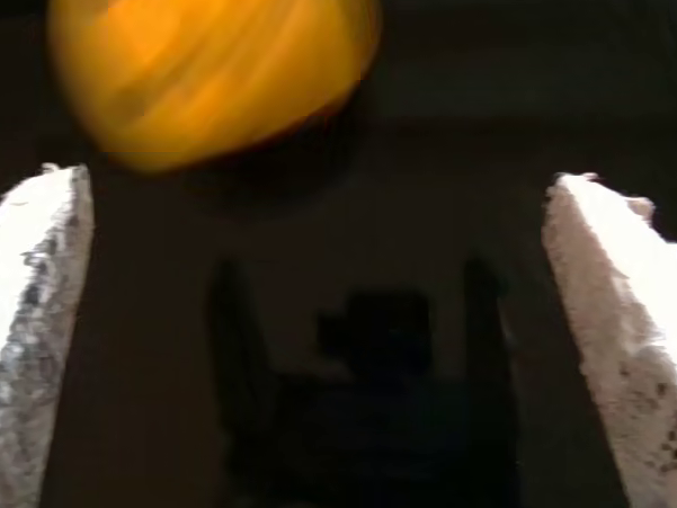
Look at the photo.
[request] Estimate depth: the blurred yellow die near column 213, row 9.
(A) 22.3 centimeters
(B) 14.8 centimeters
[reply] B
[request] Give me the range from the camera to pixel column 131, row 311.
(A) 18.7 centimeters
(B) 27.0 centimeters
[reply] A
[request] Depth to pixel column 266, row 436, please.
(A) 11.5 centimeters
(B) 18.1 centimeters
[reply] B
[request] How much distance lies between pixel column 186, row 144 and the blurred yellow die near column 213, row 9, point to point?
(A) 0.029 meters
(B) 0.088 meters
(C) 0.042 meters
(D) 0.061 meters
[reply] A
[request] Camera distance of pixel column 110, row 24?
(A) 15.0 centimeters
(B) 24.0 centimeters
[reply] A
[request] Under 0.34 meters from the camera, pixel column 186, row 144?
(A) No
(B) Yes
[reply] B
